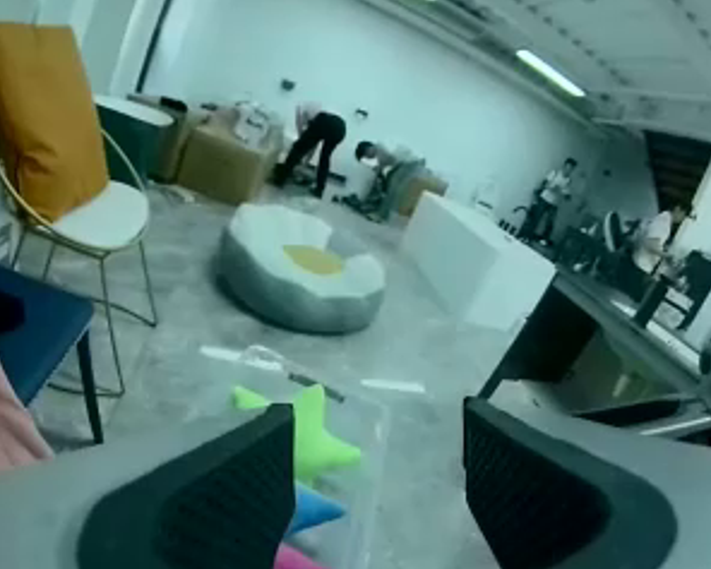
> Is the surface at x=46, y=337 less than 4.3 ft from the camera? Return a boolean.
true
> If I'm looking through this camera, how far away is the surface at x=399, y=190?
The z-distance from the camera to the surface at x=399, y=190 is 12.8 ft.
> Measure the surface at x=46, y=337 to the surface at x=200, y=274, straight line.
The real-world distance between the surface at x=46, y=337 and the surface at x=200, y=274 is approximately 3.8 ft.
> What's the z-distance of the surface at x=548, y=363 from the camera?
The distance between the lens and the surface at x=548, y=363 is 5.1 ft.
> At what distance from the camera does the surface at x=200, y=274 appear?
From where the picture was taken, the surface at x=200, y=274 is about 5.5 ft away.
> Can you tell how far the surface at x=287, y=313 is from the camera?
Along the camera's viewing axis, the surface at x=287, y=313 is 5.2 ft out.
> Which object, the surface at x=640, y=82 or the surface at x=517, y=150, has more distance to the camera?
Out of the surface at x=640, y=82 and the surface at x=517, y=150, the one further from the camera is the surface at x=517, y=150.
